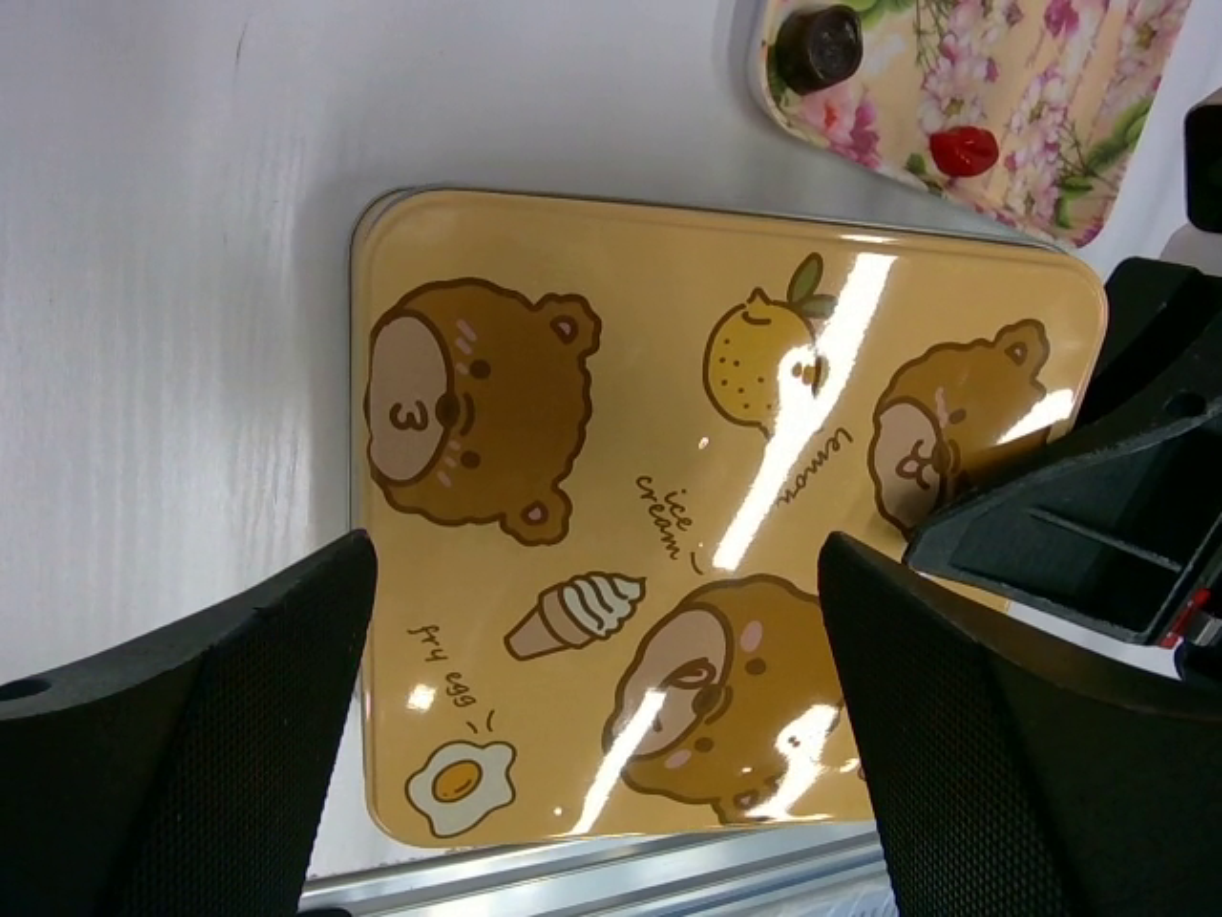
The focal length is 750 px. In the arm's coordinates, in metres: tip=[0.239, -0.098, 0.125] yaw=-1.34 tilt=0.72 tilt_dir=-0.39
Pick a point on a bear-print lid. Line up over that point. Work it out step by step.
Bear-print lid: pixel (632, 440)
Spot straight below the gripper: (534, 503)
Error right in the image ~ 0.023 m
Error up in the image ~ 0.014 m
Image right, in the arm's axes = (cos(yaw), sin(yaw)) = (cos(-1.34), sin(-1.34)) = (0.229, -0.973)
Image up, in the arm's axes = (-sin(yaw), cos(yaw)) = (0.973, 0.229)
Move = error right * image right + error up * image up = 0.023 * (0.229, -0.973) + 0.014 * (0.973, 0.229) = (0.019, -0.019) m
Goal = tip + move = (0.239, -0.098) + (0.019, -0.019) = (0.258, -0.117) m
Length of the move = sqrt(0.019**2 + (-0.019)**2) = 0.027 m
Already lined up (within 0.02 m)? 0.027 >= 0.02, so no
